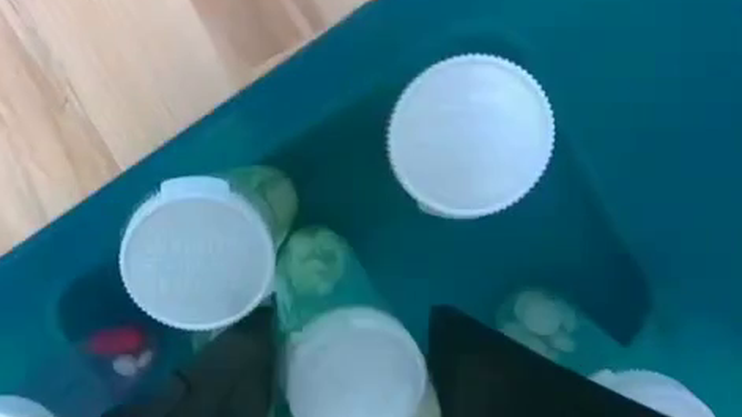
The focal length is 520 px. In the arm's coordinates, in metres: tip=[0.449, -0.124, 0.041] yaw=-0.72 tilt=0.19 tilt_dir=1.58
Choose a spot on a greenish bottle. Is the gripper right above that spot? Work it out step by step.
Greenish bottle: pixel (353, 375)
Where the gripper would land: (354, 323)
Offset right in the picture ≈ 0.000 m
Offset up in the picture ≈ -0.004 m
Picture right, in the arm's axes = (cos(yaw), sin(yaw)) = (cos(-0.72), sin(-0.72)) = (0.752, -0.659)
Picture up, in the arm's axes = (-sin(yaw), cos(yaw)) = (0.659, 0.752)
Move = offset right × picture right + offset up × picture up = 0.000 × (0.752, -0.659) + (-0.004) × (0.659, 0.752) = (-0.003, -0.003) m
Goal = tip + move = (0.449, -0.124) + (-0.003, -0.003) = (0.446, -0.127) m
Distance to move = √((-0.003)² + (-0.003)²) = 0.004 m
Lined up (within 0.02 m)? 0.004 < 0.02, so yes
